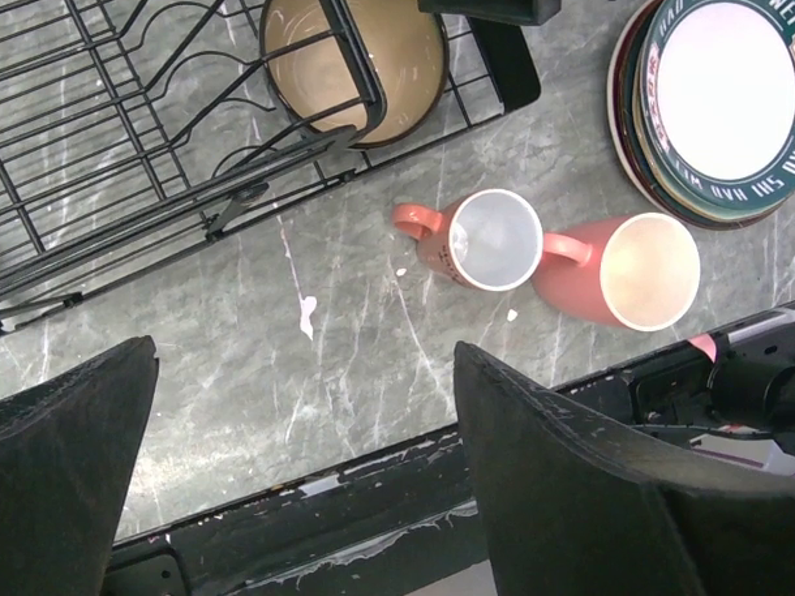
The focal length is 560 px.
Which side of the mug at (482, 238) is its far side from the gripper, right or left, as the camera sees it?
Right.
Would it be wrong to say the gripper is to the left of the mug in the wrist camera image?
No.
